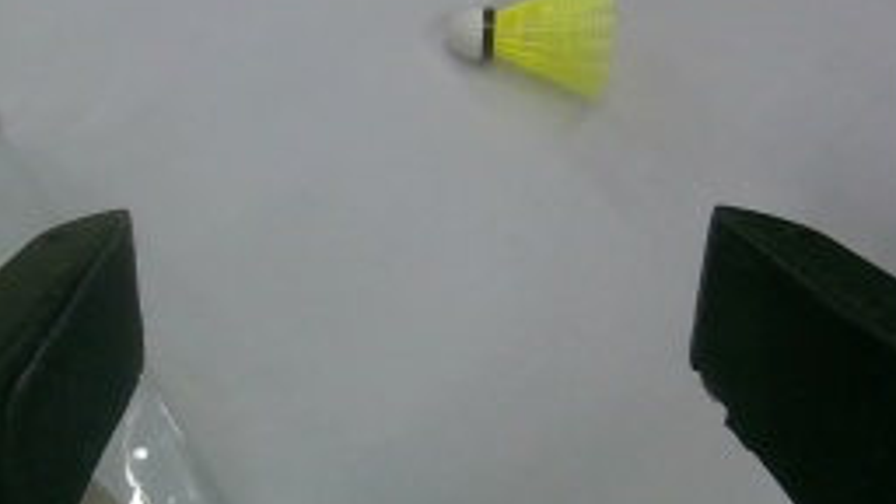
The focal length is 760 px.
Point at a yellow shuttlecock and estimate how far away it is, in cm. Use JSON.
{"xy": [551, 36], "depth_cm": 38.0}
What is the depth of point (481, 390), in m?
0.334
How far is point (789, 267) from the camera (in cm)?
8.0
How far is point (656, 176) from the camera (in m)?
0.399
